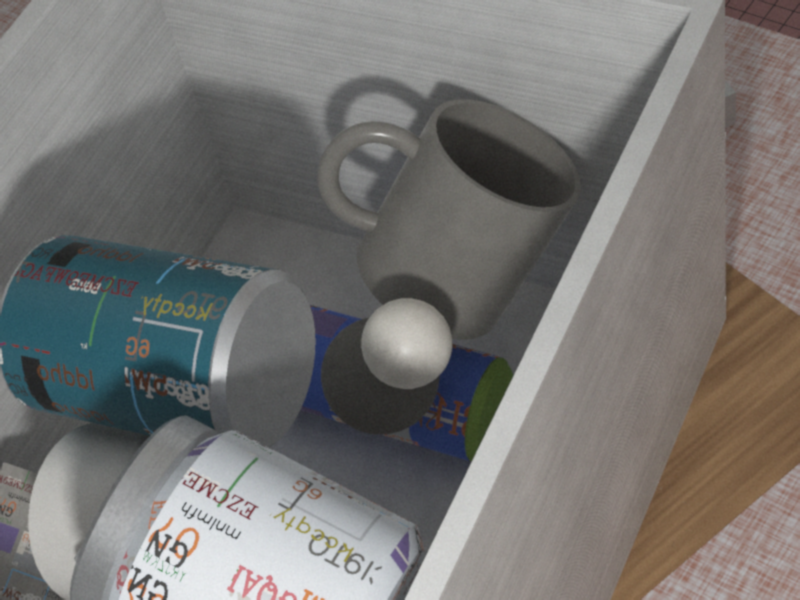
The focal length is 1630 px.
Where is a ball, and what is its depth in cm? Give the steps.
Pixel: (406, 343)
Opposite edges: (375, 312), (438, 375)
Size in the image = sqrt((438 - 375)^2 + (375 - 312)^2) = 89 px
True size: about 3.9 cm
Depth = focal length * true size / size in the image = 1630 * 3.9 / 89 = 71.4 cm
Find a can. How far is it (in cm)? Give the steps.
Pixel: (155, 338)
Opposite edges: (140, 433), (170, 252)
Size in the image = sqrt((170 - 140)^2 + (433 - 252)^2) = 183 px
True size: about 7.2 cm
Depth = focal length * true size / size in the image = 1630 * 7.2 / 183 = 64.1 cm
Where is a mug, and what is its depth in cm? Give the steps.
Pixel: (453, 216)
Opposite edges: (336, 135), (534, 264)
Size in the image = sqrt((534 - 336)^2 + (264 - 135)^2) = 236 px
True size: about 10.8 cm
Depth = focal length * true size / size in the image = 1630 * 10.8 / 236 = 74.6 cm
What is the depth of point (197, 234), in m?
0.913
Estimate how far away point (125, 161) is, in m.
0.829
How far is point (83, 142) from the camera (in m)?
0.791
